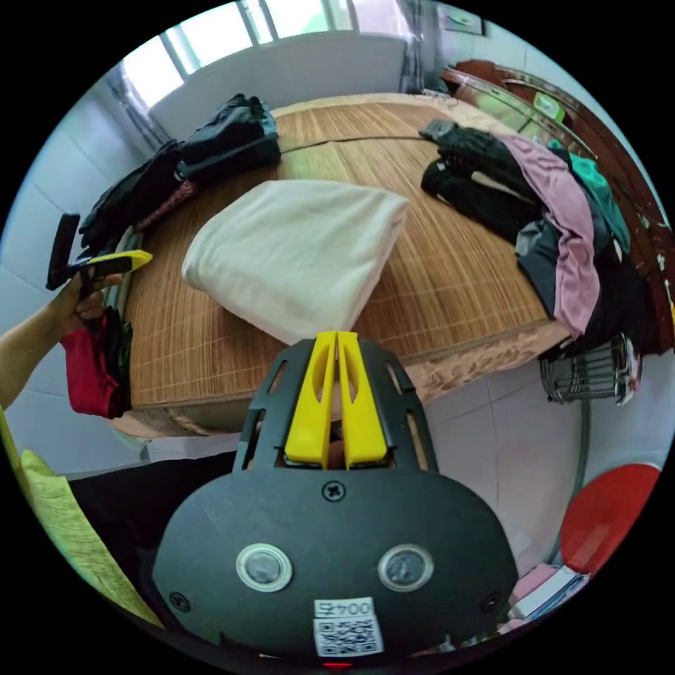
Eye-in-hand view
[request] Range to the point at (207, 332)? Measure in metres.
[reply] approx. 0.396 m
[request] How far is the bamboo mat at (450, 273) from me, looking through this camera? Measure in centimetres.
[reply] approx. 36.5 cm
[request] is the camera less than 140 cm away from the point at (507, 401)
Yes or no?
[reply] yes
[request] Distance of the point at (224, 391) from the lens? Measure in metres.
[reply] approx. 0.362 m
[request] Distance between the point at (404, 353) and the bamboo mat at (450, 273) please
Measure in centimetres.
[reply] approx. 20.6 cm
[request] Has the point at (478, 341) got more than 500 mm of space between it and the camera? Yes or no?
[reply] no
